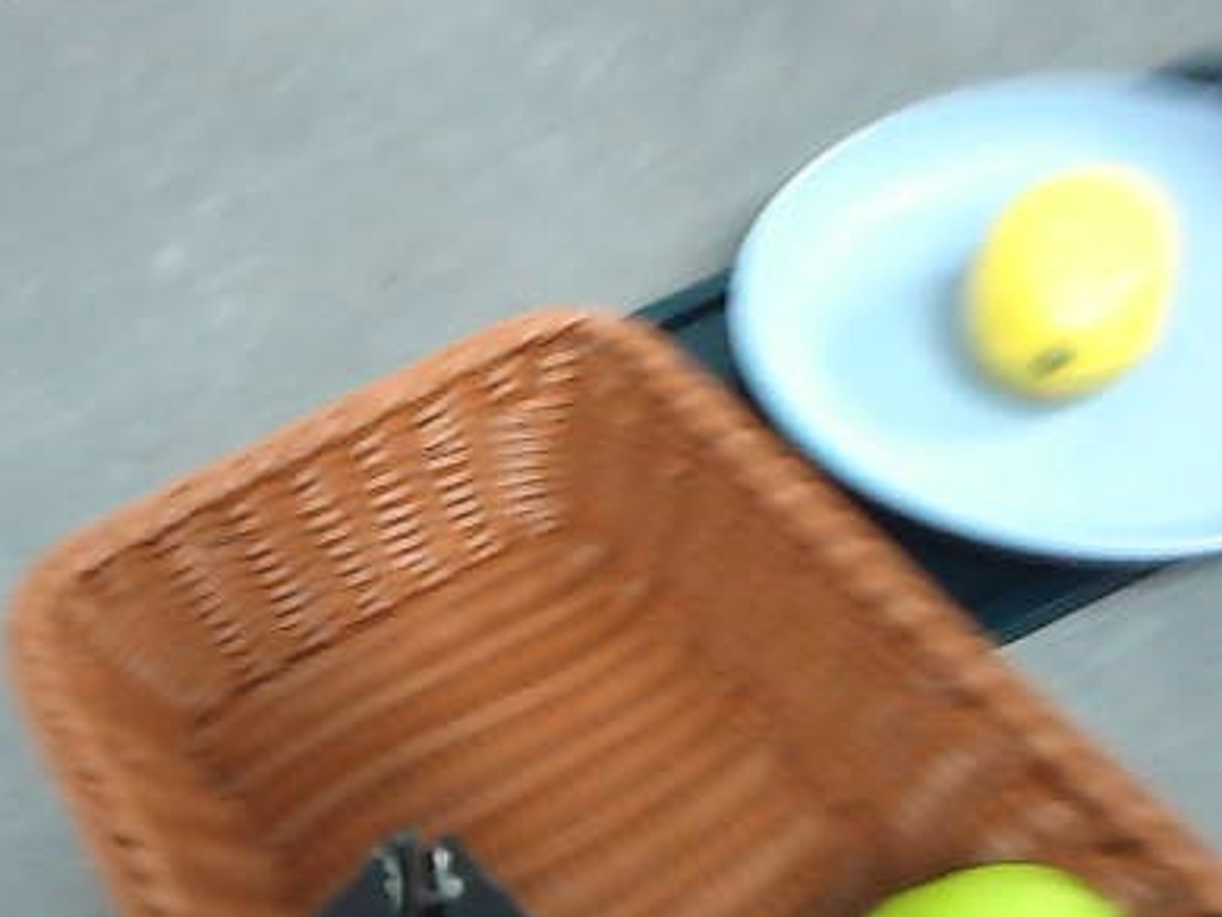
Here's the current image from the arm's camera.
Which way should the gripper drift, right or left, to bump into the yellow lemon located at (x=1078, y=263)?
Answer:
Right.
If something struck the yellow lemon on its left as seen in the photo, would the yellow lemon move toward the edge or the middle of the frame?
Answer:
The edge.
